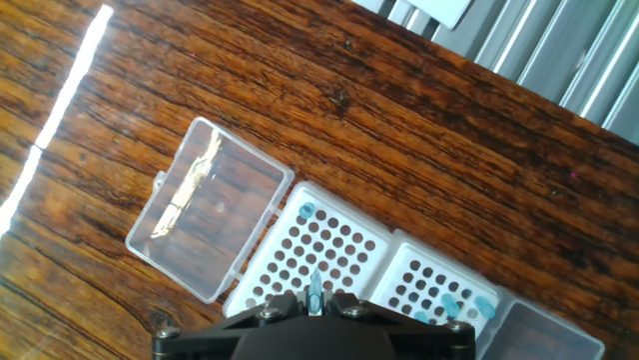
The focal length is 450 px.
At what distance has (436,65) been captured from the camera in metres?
0.37

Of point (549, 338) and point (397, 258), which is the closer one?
point (397, 258)

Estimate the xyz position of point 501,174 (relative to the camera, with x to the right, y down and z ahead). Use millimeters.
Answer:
(148, -1, 375)

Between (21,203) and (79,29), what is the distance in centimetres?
16.1

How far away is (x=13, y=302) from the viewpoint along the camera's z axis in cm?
40.8

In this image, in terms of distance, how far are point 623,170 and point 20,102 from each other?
20.19 inches

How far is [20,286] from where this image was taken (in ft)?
1.33

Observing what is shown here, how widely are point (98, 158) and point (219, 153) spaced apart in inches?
4.23

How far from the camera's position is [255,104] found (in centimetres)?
38.3

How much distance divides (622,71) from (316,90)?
248mm

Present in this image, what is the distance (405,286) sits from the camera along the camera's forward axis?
0.33 metres

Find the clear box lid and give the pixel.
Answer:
(205,225)

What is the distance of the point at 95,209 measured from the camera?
39.8 centimetres

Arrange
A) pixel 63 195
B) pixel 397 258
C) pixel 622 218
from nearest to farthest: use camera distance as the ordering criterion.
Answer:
pixel 397 258, pixel 622 218, pixel 63 195

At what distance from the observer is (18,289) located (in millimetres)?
407

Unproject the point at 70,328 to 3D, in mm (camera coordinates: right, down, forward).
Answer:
(-227, 137, 407)

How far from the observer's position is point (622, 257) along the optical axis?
375mm

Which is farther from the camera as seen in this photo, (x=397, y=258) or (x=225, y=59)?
(x=225, y=59)

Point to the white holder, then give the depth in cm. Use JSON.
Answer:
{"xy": [329, 250], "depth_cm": 33.1}
